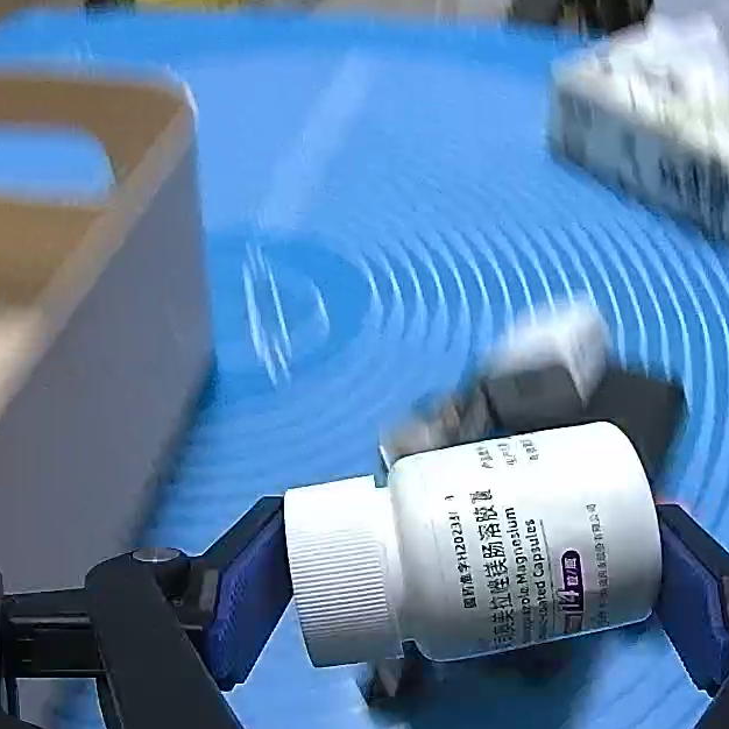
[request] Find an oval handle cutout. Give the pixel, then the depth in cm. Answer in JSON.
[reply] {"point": [41, 164], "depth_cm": 47.7}
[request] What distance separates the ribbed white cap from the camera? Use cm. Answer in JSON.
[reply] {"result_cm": 12.3}
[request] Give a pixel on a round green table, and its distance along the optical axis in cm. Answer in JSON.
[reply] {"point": null, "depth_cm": null}
